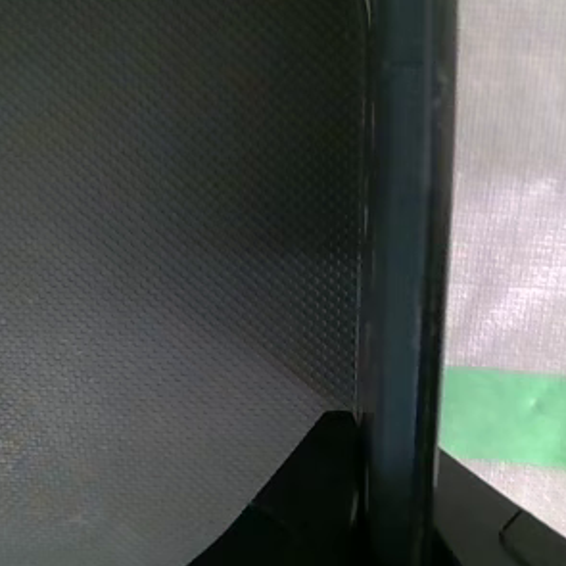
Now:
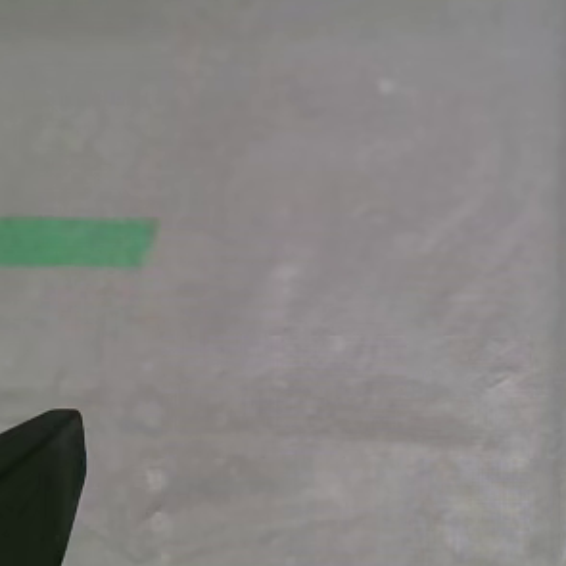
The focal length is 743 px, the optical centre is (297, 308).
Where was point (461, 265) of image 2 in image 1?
out of view
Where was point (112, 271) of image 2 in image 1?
out of view
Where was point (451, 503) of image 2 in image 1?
out of view
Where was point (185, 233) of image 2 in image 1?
out of view
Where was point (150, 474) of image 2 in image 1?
out of view
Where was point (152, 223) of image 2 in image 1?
out of view
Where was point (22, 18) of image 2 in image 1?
out of view
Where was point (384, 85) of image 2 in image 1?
out of view
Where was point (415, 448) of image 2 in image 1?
out of view
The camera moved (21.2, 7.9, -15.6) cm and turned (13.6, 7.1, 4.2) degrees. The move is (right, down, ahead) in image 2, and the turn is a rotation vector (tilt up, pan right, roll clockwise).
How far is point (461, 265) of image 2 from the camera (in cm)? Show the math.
In image 1: out of view, so can't triangulate
Depth by eye ≈ 29.1 cm
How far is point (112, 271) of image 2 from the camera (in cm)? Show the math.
In image 1: out of view, so can't triangulate
Depth by eye ≈ 29.3 cm
